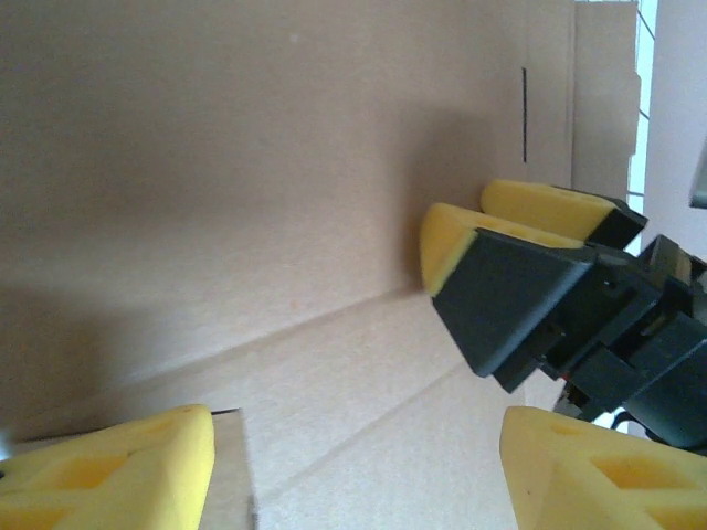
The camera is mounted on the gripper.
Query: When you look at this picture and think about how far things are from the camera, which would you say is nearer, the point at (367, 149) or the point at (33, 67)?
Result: the point at (33, 67)
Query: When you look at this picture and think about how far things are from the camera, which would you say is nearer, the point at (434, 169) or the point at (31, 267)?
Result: the point at (31, 267)
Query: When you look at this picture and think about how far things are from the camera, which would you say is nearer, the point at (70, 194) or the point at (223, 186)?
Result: the point at (70, 194)
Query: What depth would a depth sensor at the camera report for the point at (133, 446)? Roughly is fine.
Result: 7 cm
